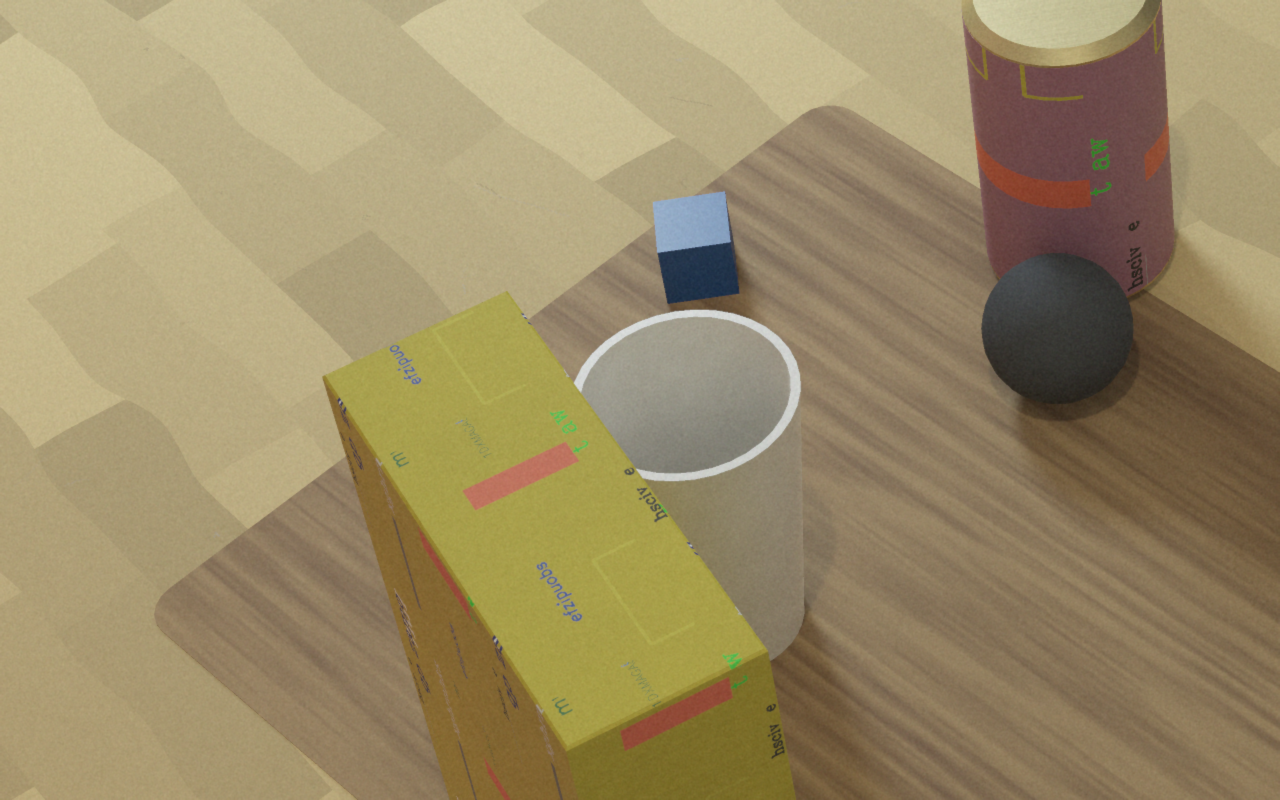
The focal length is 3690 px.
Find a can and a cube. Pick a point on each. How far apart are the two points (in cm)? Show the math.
Can: pixel (1072, 132), depth: about 122.2 cm
Cube: pixel (695, 247), depth: about 130.0 cm
Gap in the image plane: about 12.9 cm
Depth gap = 130.0 - 122.2 = 7.8 cm
Distance = sqrt(gap in the image plane^2 + depth gap^2) = sqrt(12.9^2 + 7.8^2) = 15.1 cm
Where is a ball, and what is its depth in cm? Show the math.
Pixel: (1057, 328)
Edges: (1023, 261), (1090, 395)
Apparent size = sqrt((1090 - 1023)^2 + (395 - 261)^2) = 150 px
True size: about 5.0 cm
Distance from the camera = focal length * true size / apparent size = 3690 * 5.0 / 150 = 123.0 cm
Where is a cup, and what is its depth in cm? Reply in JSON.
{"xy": [708, 419], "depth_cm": 119.0}
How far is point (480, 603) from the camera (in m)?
0.946
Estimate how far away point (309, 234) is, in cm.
137.2
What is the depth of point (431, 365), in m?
1.007
